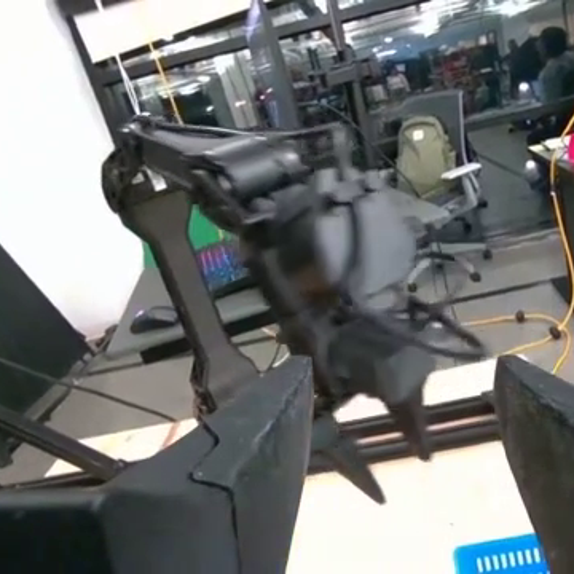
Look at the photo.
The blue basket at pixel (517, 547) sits 0.437 m from the camera.
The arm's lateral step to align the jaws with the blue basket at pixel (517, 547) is 0.122 m right.
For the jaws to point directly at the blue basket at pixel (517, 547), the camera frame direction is down.
